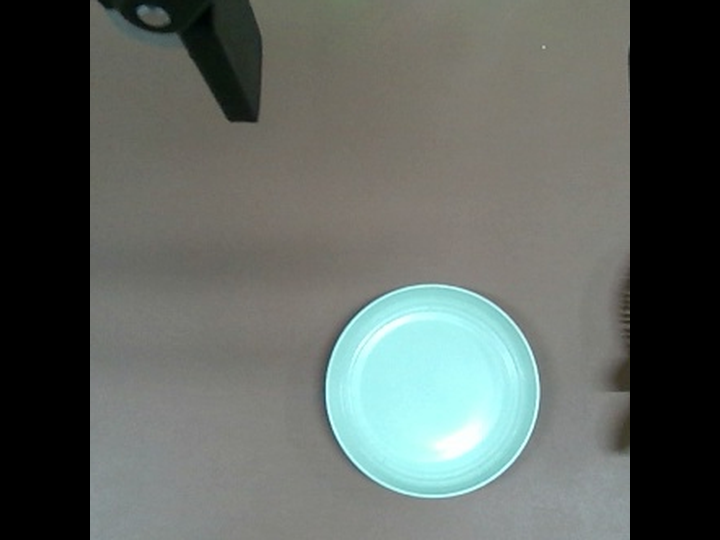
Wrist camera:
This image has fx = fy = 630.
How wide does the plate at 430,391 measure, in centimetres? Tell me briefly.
20.1 cm, roughly.

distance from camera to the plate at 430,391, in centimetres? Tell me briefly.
Approximately 60.3 cm.

